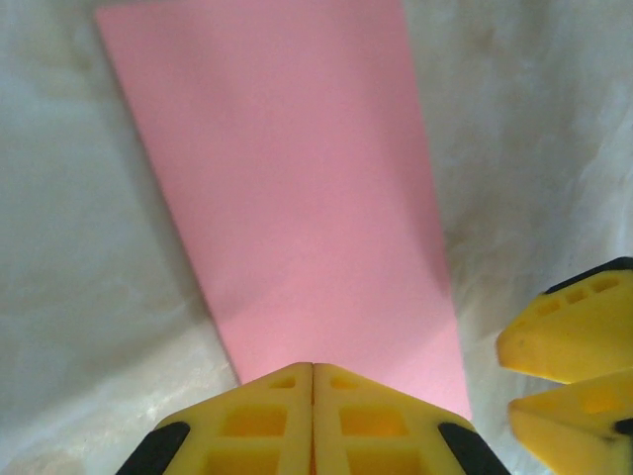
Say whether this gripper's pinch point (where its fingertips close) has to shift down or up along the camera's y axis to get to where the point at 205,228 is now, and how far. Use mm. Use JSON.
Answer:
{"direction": "up", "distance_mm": 38}

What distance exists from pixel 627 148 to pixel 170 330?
29.7 centimetres

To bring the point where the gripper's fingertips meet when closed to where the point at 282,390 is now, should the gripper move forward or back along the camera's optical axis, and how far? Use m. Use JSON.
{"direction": "back", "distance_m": 0.018}

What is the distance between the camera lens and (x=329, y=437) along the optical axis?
6.1 centimetres

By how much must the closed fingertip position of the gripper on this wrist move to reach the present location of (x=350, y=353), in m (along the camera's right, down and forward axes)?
(0.014, 0.007, 0.049)

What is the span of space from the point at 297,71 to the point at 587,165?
0.199 meters

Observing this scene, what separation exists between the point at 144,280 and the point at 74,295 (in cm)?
1.6

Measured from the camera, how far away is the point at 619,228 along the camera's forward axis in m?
0.262

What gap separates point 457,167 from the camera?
16.1 centimetres

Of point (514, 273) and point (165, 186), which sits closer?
point (165, 186)

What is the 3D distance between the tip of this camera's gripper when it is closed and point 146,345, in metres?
0.045

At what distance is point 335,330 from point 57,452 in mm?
86

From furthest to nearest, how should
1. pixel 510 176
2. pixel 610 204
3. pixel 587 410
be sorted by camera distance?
pixel 610 204 → pixel 510 176 → pixel 587 410

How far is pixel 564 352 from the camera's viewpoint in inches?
6.55

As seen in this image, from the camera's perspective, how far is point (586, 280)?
17.0 cm

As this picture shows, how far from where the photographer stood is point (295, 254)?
0.406ft

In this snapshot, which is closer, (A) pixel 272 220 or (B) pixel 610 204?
(A) pixel 272 220

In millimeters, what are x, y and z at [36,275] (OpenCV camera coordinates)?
(-62, 8, 87)

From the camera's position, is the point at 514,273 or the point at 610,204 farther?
the point at 610,204

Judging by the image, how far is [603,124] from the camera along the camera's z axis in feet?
0.748

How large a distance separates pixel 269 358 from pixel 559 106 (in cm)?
19.2

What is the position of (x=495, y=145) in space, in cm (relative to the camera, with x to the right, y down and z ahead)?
(8.3, -4.2, 17.3)

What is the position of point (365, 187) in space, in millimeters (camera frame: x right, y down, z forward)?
(19, -19, 135)

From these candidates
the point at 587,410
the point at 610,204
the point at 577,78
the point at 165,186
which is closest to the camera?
the point at 165,186

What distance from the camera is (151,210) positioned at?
0.098m

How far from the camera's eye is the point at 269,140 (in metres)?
0.113

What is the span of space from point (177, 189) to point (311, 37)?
61mm
